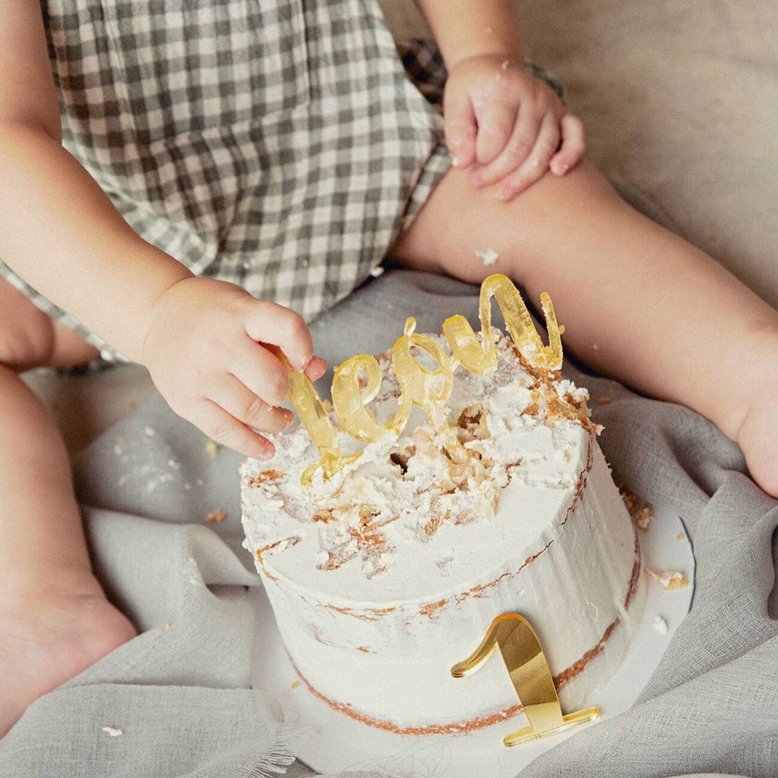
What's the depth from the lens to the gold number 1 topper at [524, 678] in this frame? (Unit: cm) about 65.2 cm
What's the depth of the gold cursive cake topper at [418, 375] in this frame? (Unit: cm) about 65.7 cm
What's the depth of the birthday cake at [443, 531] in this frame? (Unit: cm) about 63.9 cm
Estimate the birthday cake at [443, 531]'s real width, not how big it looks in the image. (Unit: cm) about 17.5 cm
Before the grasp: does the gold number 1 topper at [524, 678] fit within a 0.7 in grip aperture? no
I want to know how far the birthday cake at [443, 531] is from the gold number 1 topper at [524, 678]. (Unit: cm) about 7.3 cm
